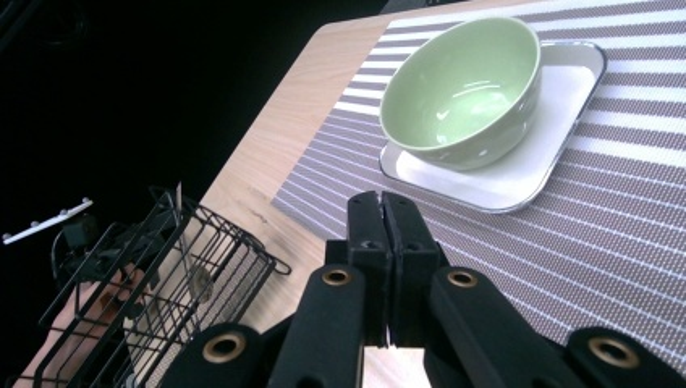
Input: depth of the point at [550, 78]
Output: roughly 280 mm
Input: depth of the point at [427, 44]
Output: roughly 290 mm
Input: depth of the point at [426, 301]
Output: roughly 77 mm
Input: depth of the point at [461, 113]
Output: roughly 305 mm
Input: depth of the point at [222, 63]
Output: roughly 1143 mm
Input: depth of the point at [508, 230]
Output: roughly 248 mm
